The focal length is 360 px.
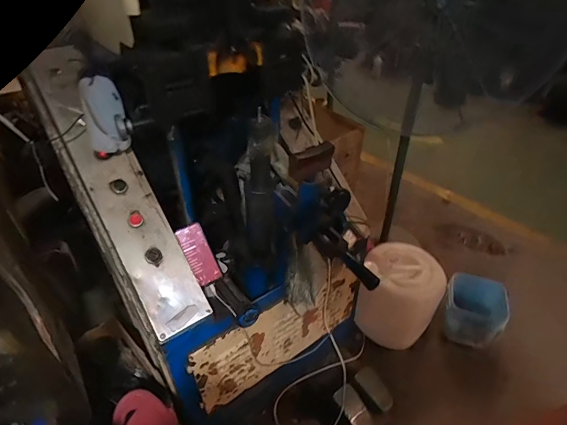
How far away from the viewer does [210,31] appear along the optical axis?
2.322 feet

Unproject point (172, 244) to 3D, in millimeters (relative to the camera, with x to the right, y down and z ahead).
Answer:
(-255, 74, 827)

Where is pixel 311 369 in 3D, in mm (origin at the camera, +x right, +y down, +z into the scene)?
(100, 571, 1306)

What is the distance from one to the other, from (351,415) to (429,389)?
559 mm

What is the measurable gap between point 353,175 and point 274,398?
37.36 inches

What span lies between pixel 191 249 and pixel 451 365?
1.237m

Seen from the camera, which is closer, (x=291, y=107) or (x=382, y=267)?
(x=291, y=107)

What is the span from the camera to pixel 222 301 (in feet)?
2.918

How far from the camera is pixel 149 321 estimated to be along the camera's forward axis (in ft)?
2.541

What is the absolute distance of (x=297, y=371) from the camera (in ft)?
4.285

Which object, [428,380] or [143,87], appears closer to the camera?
[143,87]

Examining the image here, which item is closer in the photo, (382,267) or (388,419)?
(388,419)

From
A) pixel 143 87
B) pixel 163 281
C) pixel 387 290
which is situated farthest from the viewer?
pixel 387 290

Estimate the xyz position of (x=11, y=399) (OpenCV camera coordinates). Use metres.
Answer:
(-0.426, 0.293, 0.562)

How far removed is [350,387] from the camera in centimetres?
120.2

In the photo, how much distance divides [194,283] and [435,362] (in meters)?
1.183

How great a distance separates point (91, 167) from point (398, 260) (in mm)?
1081

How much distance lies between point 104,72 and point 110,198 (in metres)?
0.276

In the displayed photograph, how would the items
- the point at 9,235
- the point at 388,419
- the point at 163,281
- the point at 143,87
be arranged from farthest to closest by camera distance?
the point at 388,419 → the point at 9,235 → the point at 163,281 → the point at 143,87

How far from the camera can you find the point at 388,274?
1345mm

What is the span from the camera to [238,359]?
0.947 metres

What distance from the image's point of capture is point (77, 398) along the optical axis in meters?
0.616

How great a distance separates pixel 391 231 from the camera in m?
1.883
